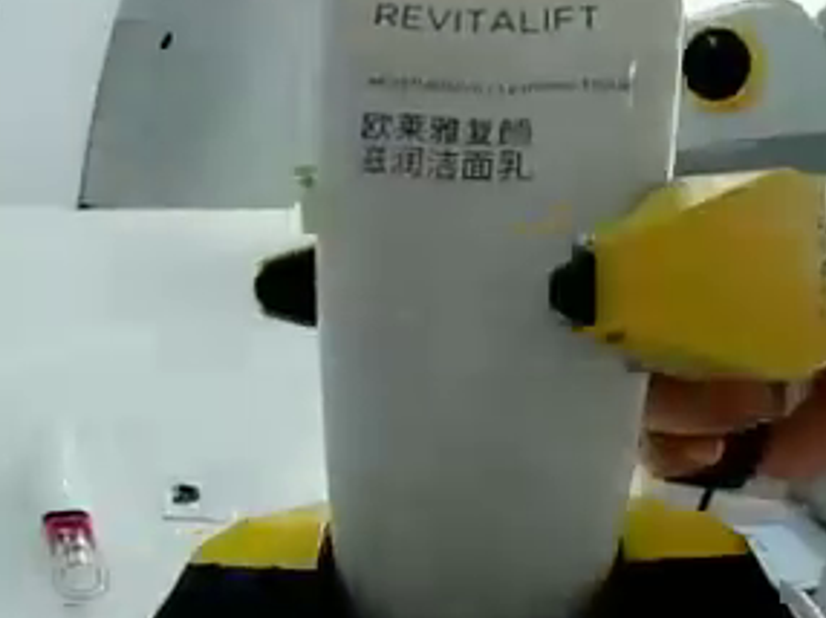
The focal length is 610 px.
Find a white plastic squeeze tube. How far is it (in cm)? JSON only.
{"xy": [506, 12], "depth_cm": 6.5}
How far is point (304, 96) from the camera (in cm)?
286.0
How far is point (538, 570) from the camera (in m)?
0.076
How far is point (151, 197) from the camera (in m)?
3.111
